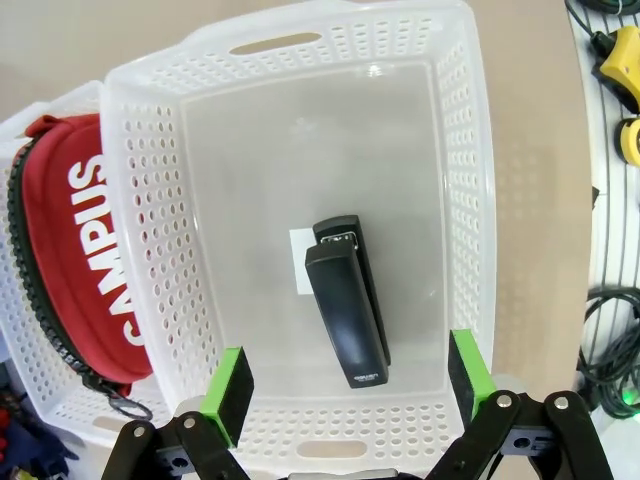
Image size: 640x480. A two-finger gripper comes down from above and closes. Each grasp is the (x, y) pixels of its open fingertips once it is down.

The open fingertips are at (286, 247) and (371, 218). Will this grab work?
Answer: No

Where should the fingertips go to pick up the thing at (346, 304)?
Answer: [[317, 320], [390, 306]]

